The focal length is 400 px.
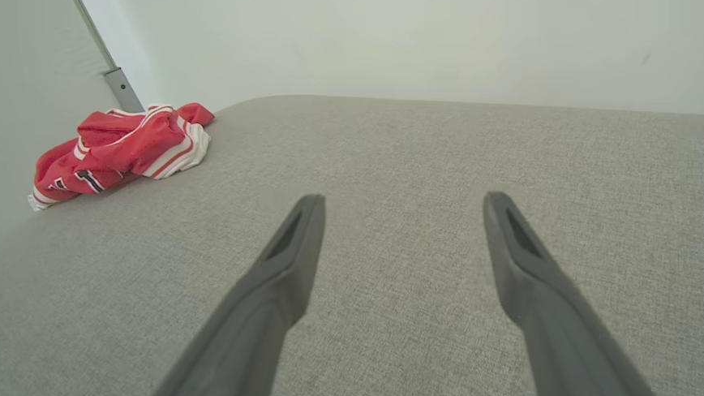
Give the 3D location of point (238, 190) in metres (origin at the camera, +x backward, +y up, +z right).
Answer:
(-0.381, 0.007, -0.100)

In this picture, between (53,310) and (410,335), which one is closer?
(410,335)

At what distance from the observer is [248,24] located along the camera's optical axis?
2.641ft

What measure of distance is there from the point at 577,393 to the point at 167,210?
38.8 centimetres

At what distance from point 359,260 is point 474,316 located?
8.6cm

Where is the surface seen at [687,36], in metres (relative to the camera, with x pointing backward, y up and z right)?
(-0.389, 0.187, 0.383)

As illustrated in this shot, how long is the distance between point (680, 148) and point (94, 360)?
1.410ft

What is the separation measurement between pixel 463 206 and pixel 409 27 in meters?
0.431

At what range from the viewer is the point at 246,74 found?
34.92 inches

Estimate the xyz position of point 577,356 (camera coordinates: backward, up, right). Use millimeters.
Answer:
(-60, -26, 37)

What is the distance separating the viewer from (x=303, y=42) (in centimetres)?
74.5

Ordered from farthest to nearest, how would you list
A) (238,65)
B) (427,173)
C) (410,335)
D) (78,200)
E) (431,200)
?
(238,65)
(78,200)
(427,173)
(431,200)
(410,335)

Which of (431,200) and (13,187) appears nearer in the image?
(431,200)

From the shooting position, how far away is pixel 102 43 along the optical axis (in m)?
1.054

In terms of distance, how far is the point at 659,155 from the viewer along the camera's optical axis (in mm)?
255

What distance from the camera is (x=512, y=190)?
0.875 ft

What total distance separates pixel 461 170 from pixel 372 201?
74mm

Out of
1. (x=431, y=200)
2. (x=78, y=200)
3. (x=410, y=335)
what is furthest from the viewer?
(x=78, y=200)

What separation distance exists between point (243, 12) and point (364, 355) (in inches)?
30.16

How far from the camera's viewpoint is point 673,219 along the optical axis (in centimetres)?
20.2

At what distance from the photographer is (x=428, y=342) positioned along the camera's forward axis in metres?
0.194

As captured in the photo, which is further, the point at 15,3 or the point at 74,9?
the point at 74,9

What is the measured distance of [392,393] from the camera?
0.182 m
